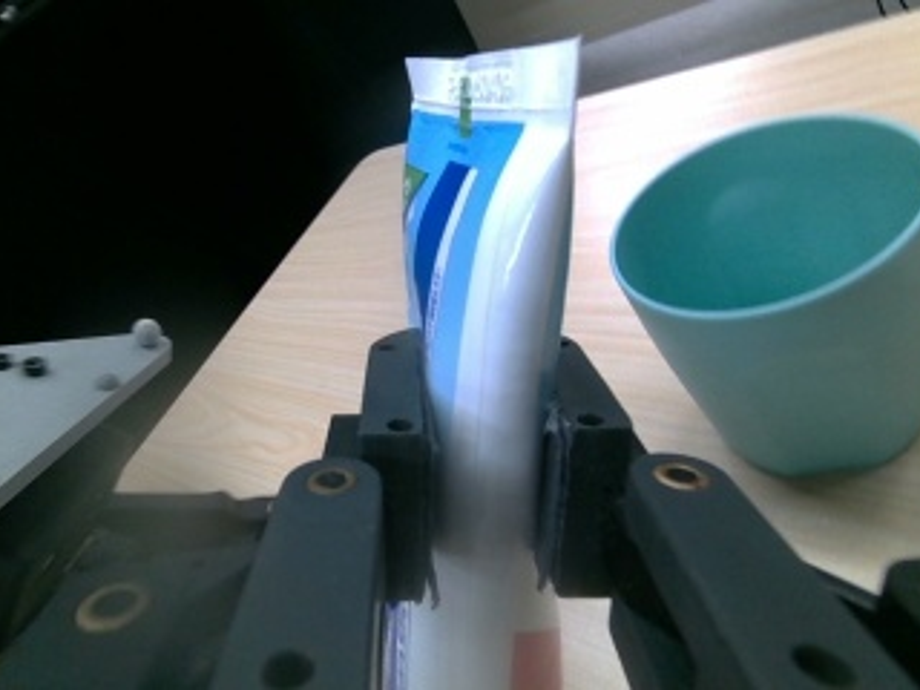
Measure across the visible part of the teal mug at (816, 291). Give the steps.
Physical span ≈ 12.0 cm
Endpoints: (816, 116), (816, 472)
Span in pixels = 472 − 116 = 356 px
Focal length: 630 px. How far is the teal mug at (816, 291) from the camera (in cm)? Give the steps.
Depth = focal length × physical span ÷ span in pixels = 630 × 12.0 ÷ 356 = 21.2 cm
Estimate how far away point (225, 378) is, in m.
0.55
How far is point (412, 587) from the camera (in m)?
0.08
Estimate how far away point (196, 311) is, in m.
1.39
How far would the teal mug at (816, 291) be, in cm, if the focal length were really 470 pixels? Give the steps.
Depth = focal length × physical span ÷ span in pixels = 470 × 12.0 ÷ 356 = 15.8 cm
